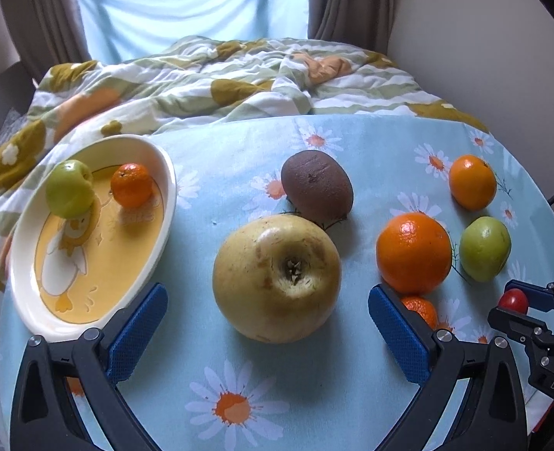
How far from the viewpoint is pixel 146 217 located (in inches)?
6.88

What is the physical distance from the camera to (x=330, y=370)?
12.9 cm

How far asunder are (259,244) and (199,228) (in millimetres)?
93

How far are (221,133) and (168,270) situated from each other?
0.157 metres

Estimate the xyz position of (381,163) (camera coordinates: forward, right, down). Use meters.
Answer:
(0.221, 0.107, -0.062)

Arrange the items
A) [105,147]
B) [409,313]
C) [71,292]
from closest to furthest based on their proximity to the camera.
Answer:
[409,313]
[71,292]
[105,147]

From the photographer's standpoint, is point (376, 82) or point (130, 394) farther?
point (376, 82)

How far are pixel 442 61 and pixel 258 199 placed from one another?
1.068 metres

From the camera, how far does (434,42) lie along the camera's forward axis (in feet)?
2.036

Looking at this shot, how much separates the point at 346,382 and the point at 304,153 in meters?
0.166

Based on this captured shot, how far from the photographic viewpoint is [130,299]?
0.114 metres

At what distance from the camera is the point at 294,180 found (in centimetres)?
17.0

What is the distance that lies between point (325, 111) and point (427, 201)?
47.1 cm

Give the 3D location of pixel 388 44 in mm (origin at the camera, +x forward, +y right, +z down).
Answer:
(935, 632, -989)

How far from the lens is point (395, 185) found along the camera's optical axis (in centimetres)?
20.6

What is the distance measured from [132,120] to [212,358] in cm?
62.7

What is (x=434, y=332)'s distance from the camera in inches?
2.68

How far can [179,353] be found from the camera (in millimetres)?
132

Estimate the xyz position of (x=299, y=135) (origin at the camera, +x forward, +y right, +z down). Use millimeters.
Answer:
(239, 25, -94)

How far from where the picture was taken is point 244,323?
4.09 inches

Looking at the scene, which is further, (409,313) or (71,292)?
(71,292)

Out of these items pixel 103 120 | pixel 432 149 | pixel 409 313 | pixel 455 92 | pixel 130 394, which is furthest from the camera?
pixel 455 92

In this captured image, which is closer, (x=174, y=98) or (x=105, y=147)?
(x=105, y=147)
